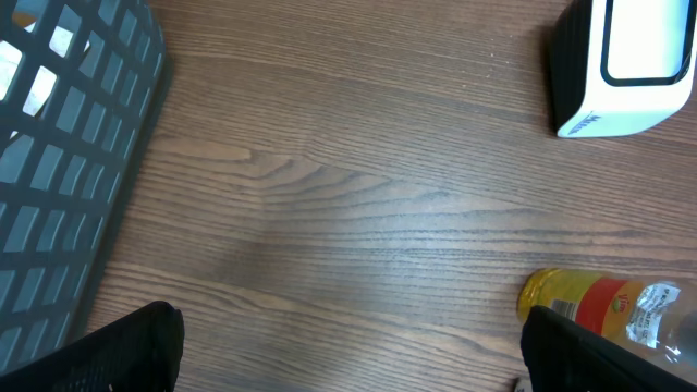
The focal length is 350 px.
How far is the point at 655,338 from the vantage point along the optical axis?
0.189 meters

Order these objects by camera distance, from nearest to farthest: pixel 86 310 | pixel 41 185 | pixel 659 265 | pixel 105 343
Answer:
pixel 105 343
pixel 41 185
pixel 86 310
pixel 659 265

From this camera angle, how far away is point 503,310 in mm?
313

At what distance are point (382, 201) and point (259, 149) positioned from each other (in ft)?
0.406

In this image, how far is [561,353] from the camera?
0.257ft

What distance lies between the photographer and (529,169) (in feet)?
1.097

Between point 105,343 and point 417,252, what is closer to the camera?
point 105,343

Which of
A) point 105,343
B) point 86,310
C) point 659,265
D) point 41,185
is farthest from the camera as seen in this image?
point 659,265

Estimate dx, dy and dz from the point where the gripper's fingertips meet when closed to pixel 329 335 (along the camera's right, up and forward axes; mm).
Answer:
(-17, -86, 209)

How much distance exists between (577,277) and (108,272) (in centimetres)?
38.6

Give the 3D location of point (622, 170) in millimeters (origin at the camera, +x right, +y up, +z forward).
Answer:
(262, 25, 337)

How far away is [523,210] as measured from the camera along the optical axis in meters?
0.328

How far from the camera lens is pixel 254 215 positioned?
0.319 meters

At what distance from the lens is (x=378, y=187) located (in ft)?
1.073

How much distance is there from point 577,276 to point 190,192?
330mm

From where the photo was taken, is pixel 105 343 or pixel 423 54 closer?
pixel 105 343

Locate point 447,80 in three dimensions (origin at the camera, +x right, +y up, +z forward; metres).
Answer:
(0.095, 0.114, 0.346)

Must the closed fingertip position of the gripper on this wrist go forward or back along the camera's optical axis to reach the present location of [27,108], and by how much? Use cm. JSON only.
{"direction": "forward", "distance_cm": 8.3}

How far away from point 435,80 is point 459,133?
0.058m

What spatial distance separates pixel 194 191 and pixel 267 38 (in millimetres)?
165

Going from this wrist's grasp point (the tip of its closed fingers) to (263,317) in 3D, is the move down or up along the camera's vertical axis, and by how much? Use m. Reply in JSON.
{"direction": "down", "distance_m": 0.071}

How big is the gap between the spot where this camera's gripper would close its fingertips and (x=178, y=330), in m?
0.048

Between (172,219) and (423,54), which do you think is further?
(423,54)

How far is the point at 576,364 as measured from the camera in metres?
0.074

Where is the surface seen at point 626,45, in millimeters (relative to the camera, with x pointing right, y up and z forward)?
(218, 120, 276)

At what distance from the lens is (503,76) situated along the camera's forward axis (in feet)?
1.145

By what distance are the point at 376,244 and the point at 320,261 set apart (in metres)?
0.052
